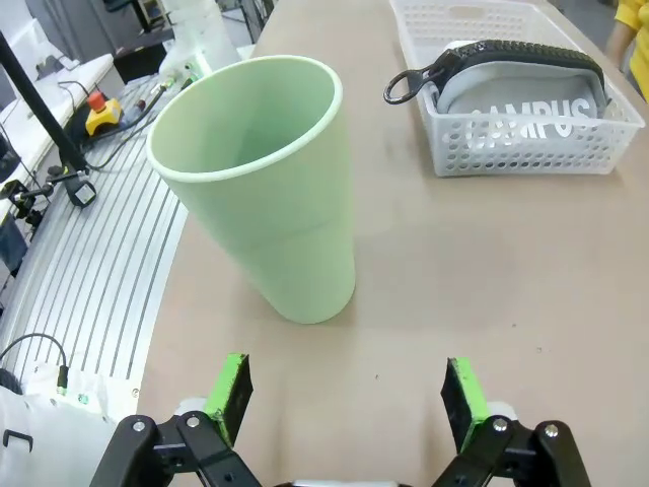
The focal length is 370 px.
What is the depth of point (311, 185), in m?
0.148
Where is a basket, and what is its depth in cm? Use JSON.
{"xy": [472, 144], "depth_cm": 27.8}
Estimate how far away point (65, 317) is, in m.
0.471
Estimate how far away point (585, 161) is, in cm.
27.9
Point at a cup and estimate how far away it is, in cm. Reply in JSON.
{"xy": [248, 146], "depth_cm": 21.2}
